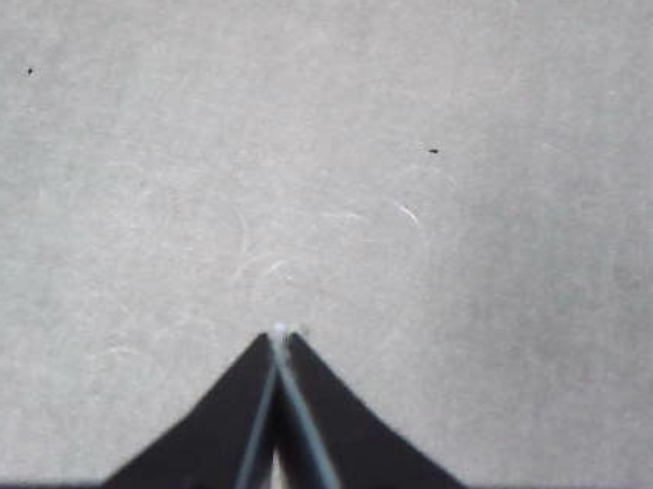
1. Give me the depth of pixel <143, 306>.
36.9cm
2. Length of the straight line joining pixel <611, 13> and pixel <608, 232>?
15.8cm
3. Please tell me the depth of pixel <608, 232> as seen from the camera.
41.4cm
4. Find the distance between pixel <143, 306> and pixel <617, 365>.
25.0cm
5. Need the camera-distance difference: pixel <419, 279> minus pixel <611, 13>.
-8.1cm
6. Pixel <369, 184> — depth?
40.9cm
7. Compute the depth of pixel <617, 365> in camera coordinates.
38.5cm
